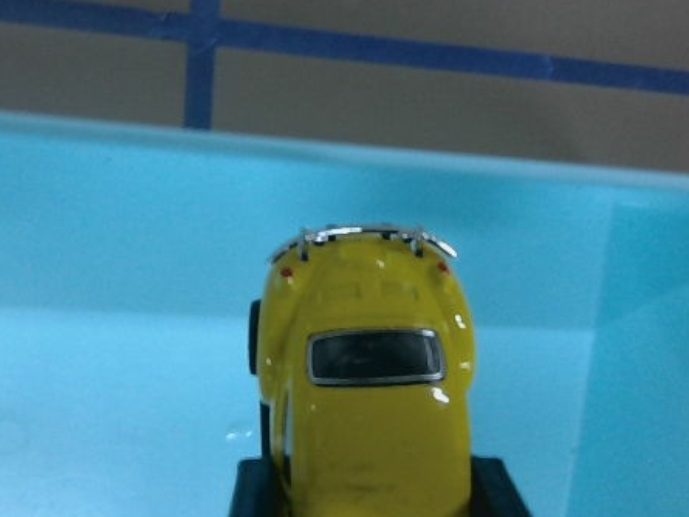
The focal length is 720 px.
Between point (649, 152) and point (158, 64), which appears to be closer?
point (158, 64)

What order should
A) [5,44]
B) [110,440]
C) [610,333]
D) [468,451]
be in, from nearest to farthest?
[468,451], [5,44], [110,440], [610,333]

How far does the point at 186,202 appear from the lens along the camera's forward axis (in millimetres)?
263

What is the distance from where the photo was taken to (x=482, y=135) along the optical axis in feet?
0.95

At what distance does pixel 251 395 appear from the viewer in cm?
28.4

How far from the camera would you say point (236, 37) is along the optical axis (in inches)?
10.20

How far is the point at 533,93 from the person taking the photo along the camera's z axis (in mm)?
291

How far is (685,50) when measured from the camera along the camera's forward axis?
0.997ft

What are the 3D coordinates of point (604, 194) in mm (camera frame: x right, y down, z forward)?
(107, -27, 302)

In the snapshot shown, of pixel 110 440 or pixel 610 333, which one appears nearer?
pixel 110 440

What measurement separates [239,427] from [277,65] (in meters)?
0.14

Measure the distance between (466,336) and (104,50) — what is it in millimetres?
171

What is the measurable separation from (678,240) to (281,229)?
0.15 metres

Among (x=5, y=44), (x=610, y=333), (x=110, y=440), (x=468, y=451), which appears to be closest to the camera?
(x=468, y=451)

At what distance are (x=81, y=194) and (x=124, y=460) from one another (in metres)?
0.10

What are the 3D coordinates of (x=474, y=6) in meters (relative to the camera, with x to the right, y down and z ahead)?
(0.050, -0.097, 0.278)

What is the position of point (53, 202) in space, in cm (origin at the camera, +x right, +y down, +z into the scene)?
(-10.3, -2.0, 25.2)

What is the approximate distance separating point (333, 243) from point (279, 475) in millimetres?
50

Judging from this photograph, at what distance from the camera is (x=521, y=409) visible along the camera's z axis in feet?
1.03

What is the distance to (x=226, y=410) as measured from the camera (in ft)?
0.93

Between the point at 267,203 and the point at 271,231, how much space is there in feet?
0.04

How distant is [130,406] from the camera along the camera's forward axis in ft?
0.90

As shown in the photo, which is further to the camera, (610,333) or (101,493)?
(610,333)
